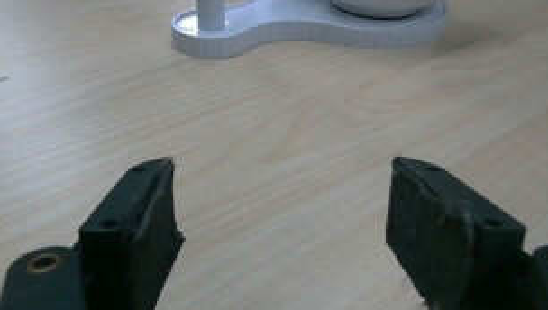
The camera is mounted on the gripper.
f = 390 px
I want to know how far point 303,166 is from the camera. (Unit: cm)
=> roughly 19 centimetres
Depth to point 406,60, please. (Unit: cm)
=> roughly 29 centimetres
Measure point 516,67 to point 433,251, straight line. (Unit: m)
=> roughly 0.27 metres
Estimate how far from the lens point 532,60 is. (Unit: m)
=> roughly 0.31 metres
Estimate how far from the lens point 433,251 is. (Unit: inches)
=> roughly 3 inches
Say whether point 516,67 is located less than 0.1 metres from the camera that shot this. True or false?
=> false
